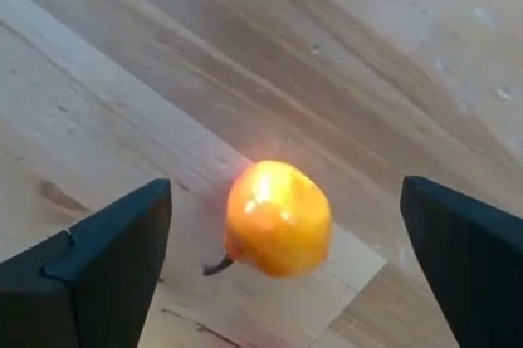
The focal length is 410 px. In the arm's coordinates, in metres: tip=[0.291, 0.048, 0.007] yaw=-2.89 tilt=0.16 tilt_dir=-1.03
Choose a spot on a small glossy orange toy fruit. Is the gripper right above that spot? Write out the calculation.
Small glossy orange toy fruit: pixel (278, 217)
Where the gripper would land: (296, 193)
Gap right in the image ≈ -0.005 m
Gap up in the image ≈ -0.004 m
Image right, in the arm's axes = (cos(yaw), sin(yaw)) = (cos(-2.89), sin(-2.89)) = (-0.969, -0.249)
Image up, in the arm's axes = (-sin(yaw), cos(yaw)) = (0.249, -0.969)
Move = gap right × image right + gap up × image up = -0.005 × (-0.969, -0.249) + (-0.004) × (0.249, -0.969) = (0.004, 0.005) m
New position = tip + move = (0.291, 0.048) + (0.004, 0.005) = (0.295, 0.053) m
Length of the move = √(0.004² + 0.005²) = 0.006 m
Lined up (within 0.02 m)? 0.006 < 0.02, so yes
